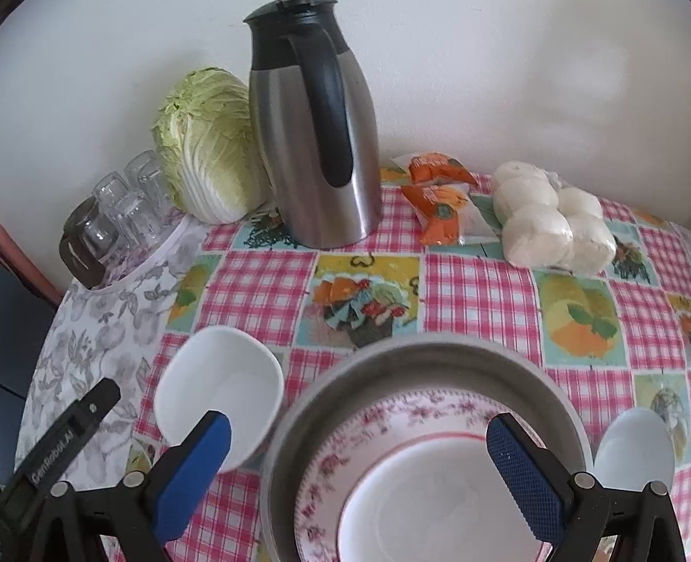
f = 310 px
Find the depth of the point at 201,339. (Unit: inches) 9.5 in.
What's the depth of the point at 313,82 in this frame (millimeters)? 176 mm.
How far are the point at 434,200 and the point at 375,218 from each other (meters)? 0.074 m.
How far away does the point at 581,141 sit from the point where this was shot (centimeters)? 35.0 cm.
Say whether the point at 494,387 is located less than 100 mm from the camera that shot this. No.
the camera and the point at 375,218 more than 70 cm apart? No.
